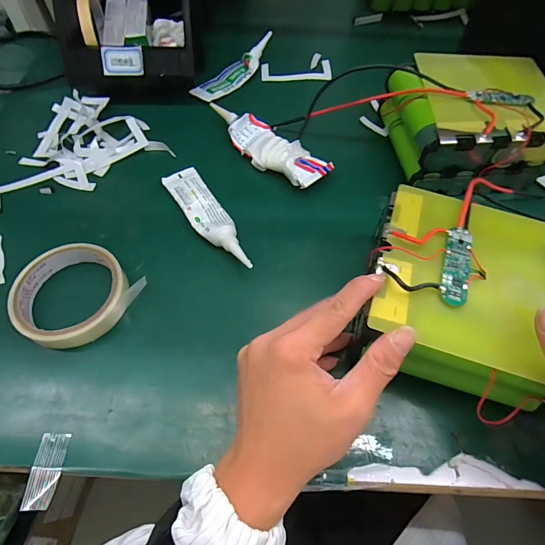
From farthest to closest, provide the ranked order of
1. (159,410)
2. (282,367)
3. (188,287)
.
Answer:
1. (188,287)
2. (159,410)
3. (282,367)

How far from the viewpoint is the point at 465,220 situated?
27.4cm

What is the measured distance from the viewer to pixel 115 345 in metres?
0.303

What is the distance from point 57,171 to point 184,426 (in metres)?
0.313

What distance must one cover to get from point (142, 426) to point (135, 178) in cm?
26.0

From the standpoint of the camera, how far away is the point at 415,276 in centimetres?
25.3

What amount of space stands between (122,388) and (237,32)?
61.1 cm

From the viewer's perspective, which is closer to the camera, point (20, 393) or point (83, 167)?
point (20, 393)

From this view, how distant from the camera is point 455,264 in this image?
10.05 inches

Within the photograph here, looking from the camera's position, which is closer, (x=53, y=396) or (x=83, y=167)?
(x=53, y=396)

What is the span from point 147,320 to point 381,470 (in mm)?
219

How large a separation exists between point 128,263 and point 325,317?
21.1 centimetres

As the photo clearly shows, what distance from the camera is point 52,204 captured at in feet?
1.236

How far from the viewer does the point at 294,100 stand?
1.545 feet

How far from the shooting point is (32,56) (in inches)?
20.88

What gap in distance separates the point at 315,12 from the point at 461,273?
2.010ft

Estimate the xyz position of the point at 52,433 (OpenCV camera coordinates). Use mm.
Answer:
(-163, 120, 265)

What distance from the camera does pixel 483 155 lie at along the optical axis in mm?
344

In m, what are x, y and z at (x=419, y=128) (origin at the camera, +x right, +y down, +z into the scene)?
(0.146, -0.143, 0.355)

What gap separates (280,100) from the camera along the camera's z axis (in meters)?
0.473

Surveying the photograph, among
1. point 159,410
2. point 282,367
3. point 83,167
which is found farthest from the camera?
point 83,167

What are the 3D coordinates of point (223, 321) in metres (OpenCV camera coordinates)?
(-0.042, 0.043, 0.310)

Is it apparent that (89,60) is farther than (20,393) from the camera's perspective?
Yes
